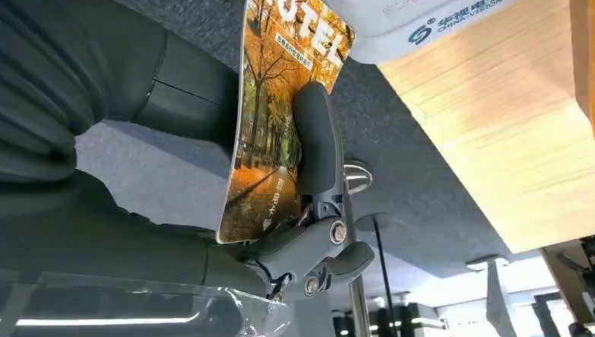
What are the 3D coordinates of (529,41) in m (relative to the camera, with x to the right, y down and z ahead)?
(0.128, -0.070, 0.177)

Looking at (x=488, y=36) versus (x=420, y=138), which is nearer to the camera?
(x=488, y=36)

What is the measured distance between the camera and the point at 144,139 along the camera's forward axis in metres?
1.35

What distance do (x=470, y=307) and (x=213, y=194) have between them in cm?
463.9

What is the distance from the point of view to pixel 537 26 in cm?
16.9

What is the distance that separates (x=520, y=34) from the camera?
173 millimetres

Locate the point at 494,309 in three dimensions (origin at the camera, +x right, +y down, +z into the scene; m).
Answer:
(1.752, 1.260, 2.850)

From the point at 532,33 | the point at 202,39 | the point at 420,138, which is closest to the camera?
the point at 532,33

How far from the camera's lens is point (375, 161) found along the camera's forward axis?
1.59 metres

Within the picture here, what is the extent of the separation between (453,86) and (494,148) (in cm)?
8.9

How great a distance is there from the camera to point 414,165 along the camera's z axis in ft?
5.37

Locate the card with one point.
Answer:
(281, 100)

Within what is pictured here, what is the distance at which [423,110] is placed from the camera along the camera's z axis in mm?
220

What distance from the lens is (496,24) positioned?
0.17 metres

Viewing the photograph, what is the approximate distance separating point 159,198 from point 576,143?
1798 mm

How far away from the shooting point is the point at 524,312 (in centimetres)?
436.9

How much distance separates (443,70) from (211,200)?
68.49 inches

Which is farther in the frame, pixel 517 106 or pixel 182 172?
pixel 182 172
